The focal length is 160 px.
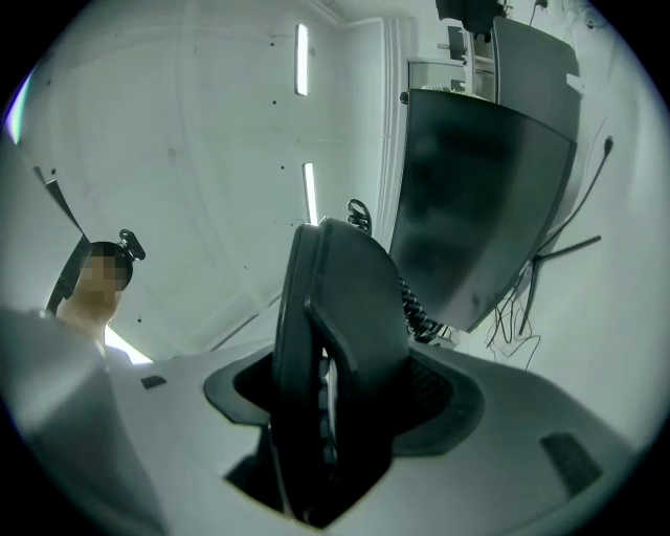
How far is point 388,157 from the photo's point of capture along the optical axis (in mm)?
2503

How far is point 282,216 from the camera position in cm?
279.8

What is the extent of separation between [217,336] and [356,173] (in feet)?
14.187

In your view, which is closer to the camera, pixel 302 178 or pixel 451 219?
pixel 451 219

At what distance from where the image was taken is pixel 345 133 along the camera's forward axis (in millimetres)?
2680

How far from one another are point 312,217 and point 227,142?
67.08 inches

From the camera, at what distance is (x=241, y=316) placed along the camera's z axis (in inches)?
107.22

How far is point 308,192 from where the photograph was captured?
233.1 centimetres

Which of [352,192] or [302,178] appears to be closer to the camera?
[302,178]

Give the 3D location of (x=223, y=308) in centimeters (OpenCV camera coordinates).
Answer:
(-198.7, 76.0, 230.9)

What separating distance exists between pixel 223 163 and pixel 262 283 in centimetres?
214.1

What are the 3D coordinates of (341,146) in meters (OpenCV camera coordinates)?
(0.061, -2.515, 2.892)

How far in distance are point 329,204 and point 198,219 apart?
9.189 feet

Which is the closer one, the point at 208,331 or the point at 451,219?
the point at 451,219

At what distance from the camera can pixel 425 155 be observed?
256 millimetres

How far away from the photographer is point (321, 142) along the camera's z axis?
2714 mm

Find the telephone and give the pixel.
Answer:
[347,313]

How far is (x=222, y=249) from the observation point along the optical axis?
6.769 ft
